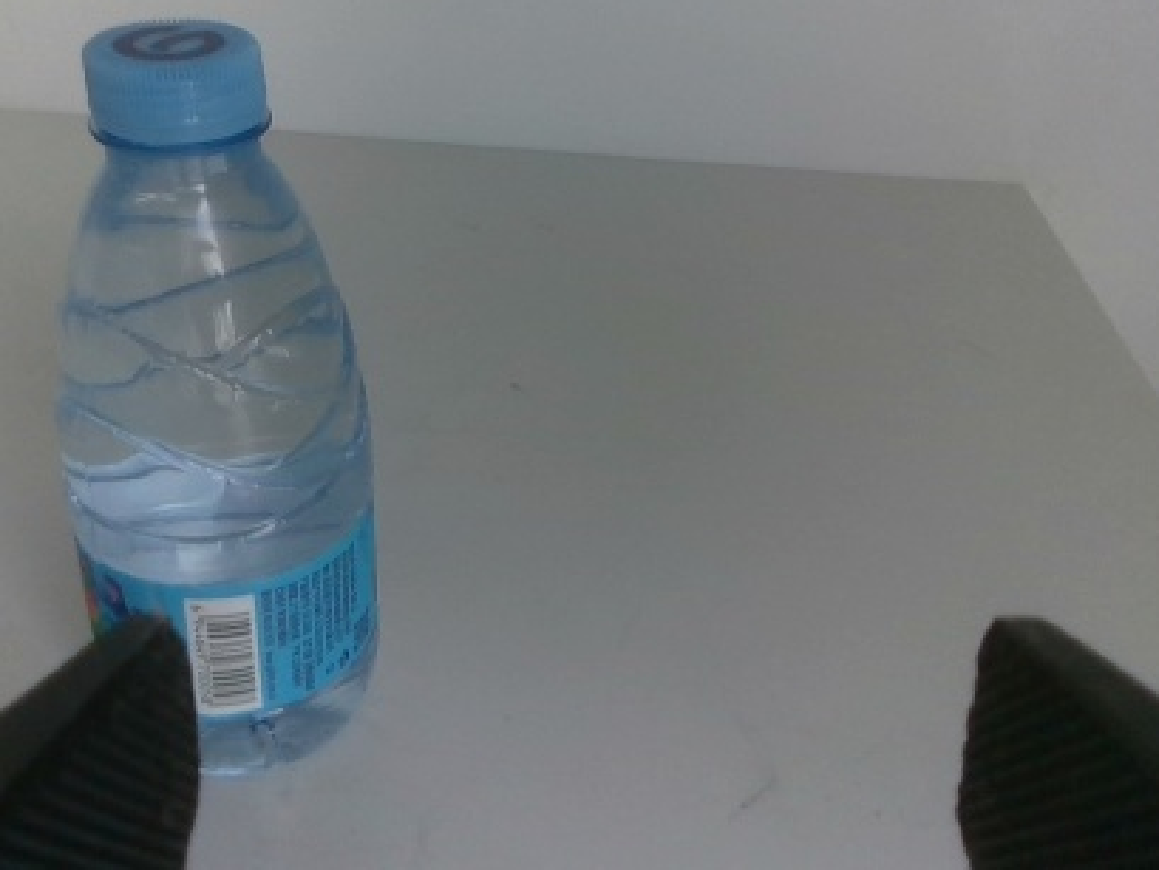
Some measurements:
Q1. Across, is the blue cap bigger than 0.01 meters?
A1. yep

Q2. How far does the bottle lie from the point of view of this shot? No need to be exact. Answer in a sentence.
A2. The bottle is at a depth of 0.24 meters.

